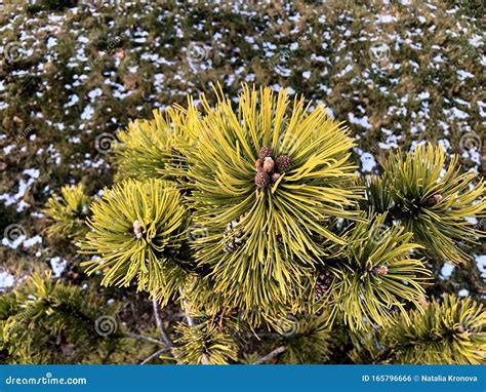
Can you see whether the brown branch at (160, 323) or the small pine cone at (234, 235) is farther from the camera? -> The brown branch.
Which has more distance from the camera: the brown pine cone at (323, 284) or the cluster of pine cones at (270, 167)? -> The brown pine cone.
